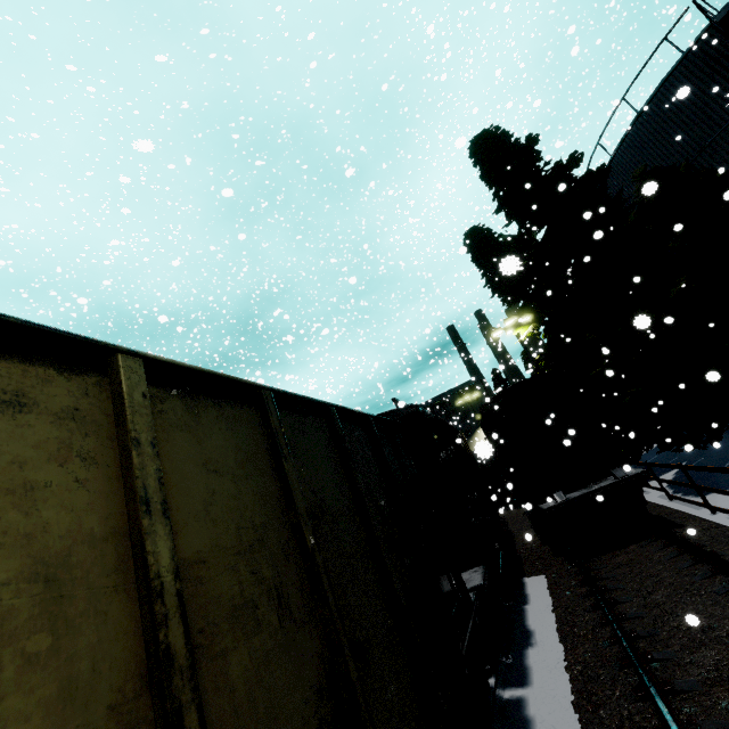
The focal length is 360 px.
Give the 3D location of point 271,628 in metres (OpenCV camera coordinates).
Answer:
(-0.50, 1.41, 1.95)

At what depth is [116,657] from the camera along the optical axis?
129cm

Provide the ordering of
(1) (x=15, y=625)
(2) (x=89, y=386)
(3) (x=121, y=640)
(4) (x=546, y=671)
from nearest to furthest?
1. (1) (x=15, y=625)
2. (3) (x=121, y=640)
3. (2) (x=89, y=386)
4. (4) (x=546, y=671)

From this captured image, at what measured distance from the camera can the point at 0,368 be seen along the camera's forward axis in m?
1.40

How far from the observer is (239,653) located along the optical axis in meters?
1.72

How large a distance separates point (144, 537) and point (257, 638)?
0.84 m

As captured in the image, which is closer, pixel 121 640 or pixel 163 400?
pixel 121 640

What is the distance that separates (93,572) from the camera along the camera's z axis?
4.45ft

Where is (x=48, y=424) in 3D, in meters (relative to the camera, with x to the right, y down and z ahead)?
(-1.27, 0.24, 1.46)

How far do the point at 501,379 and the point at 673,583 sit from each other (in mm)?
68991

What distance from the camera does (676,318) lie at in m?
12.5

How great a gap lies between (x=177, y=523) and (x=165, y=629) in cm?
45

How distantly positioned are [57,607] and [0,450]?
574mm

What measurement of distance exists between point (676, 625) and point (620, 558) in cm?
371

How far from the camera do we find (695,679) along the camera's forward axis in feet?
14.4

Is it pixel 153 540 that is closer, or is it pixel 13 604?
pixel 13 604

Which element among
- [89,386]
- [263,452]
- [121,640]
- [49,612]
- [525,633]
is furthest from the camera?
[525,633]

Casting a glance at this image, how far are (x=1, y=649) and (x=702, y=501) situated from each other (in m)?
14.8

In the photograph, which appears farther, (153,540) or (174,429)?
(174,429)

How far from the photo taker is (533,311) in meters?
19.6

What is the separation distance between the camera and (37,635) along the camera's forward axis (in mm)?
1142

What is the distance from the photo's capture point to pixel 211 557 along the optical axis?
1829 mm

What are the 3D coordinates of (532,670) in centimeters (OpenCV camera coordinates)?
(273, 497, 592)
